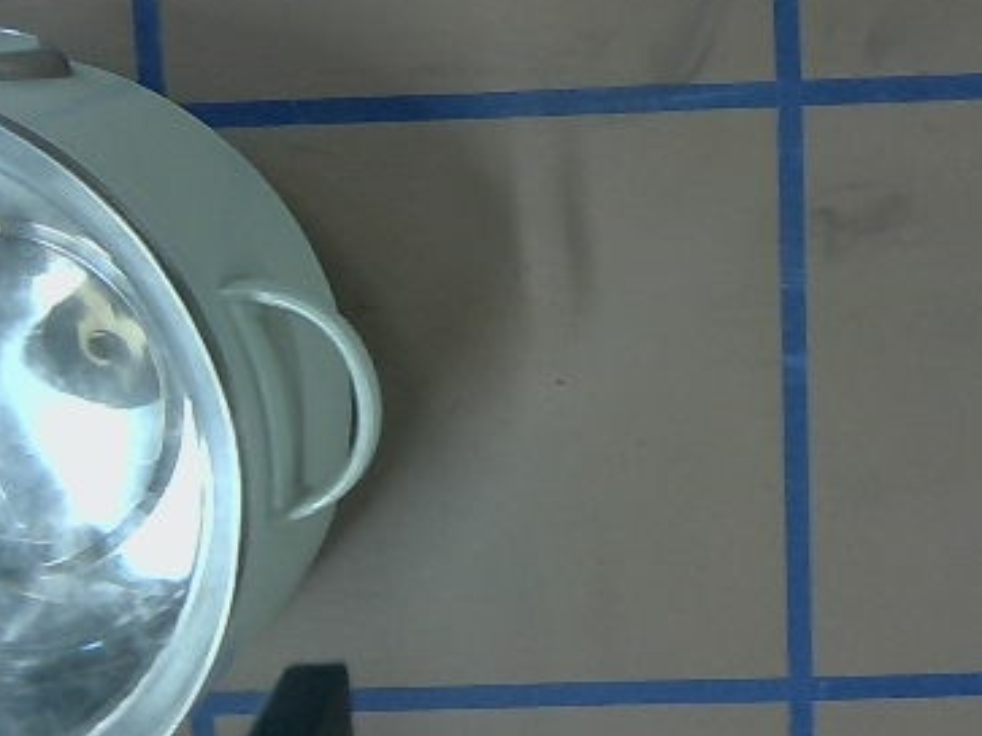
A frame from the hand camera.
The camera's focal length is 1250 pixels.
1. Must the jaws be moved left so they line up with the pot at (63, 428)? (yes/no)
yes
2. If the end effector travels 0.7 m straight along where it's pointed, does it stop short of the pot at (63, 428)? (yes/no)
no
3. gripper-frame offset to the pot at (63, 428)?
0.212 m left, 0.041 m down and 0.276 m forward
